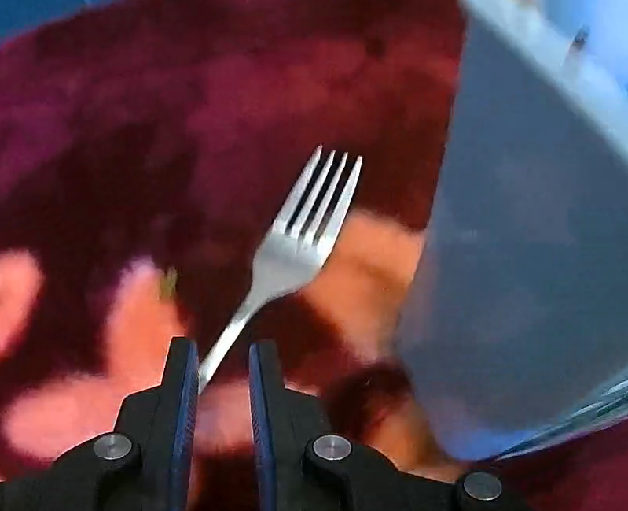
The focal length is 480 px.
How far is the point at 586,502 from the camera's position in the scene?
117 mm

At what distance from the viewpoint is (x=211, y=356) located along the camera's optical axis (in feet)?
0.495

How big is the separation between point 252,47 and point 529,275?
0.212 metres

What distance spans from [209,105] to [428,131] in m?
0.100

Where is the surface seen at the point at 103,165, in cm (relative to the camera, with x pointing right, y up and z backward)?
(-9.1, 3.9, -19.5)

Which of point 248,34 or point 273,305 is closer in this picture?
point 273,305

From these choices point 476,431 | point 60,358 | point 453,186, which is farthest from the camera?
point 60,358

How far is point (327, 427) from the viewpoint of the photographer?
0.299ft

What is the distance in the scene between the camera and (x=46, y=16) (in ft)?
1.789

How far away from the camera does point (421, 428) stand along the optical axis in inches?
5.73

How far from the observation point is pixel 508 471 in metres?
0.125

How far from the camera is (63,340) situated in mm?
151

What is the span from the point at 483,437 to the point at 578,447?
45mm

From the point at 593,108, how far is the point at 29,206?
0.206 metres

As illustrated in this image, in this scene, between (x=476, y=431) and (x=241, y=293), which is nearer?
(x=476, y=431)

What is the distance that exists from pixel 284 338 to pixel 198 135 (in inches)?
3.96

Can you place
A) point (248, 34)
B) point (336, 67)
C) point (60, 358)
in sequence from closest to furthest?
point (60, 358), point (336, 67), point (248, 34)

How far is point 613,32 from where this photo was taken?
8.4cm

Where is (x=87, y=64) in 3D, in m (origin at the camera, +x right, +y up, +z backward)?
(-0.127, 0.110, -0.241)

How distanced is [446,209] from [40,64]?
266mm

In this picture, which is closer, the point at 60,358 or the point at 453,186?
the point at 453,186

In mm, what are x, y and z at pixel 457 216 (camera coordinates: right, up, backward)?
(28, 7, -92)

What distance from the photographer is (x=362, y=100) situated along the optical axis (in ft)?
0.695
